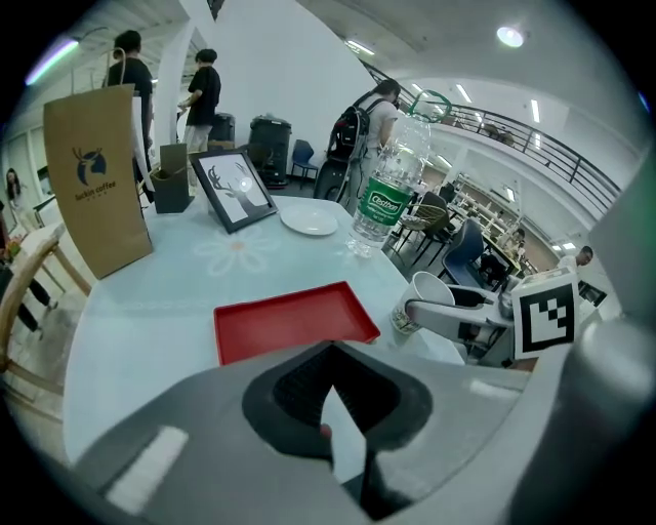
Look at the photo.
1. Find the tray. Give the pixel, then the depth in centimeters. If it isn't there, say null.
(292, 320), 19.4 cm
2. Which object has the greater depth, the point at (219, 208) or the point at (235, 159)?
The point at (235, 159)
